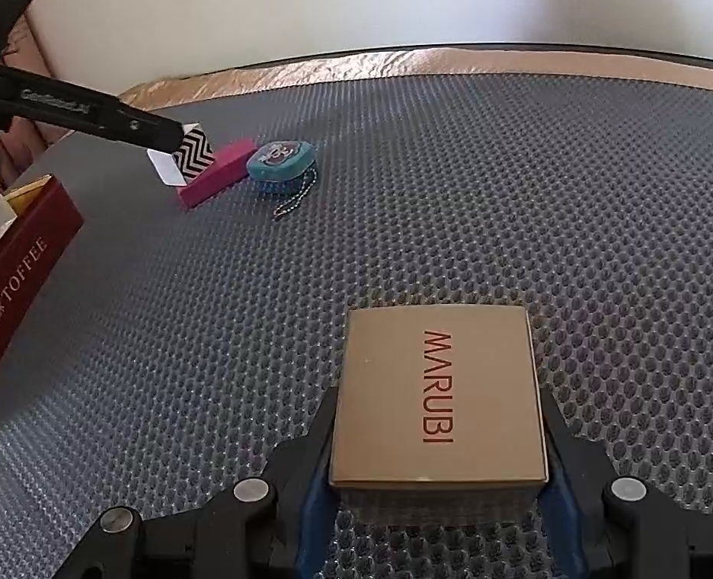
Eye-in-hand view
Distance between point [614, 241] and point [167, 433] please Answer: Measured in 3D, the distance from point [614, 241] to point [167, 433] is 0.195 m.
How far does the camera sit from point [435, 198]? Answer: In camera coordinates, point [435, 198] has a depth of 0.217 m.
Estimate the camera's range to point [167, 433]. Answer: The range from the camera to point [167, 433] is 0.173 m.
From the camera's point of view, which is nearer: point [438, 532] or point [378, 23]? Answer: Checking point [438, 532] against point [378, 23], the one with less depth is point [438, 532].
Is it the case that point [614, 241] lies farther from the camera than point [625, 81]? Answer yes or no. Answer: no
Kindly provide the distance between point [435, 198] and point [438, 532]. Answer: As the crow flies, point [435, 198] to point [438, 532] is 0.151 m.
Say the depth of point [491, 366]. Answer: Point [491, 366] has a depth from the camera of 0.092 m.
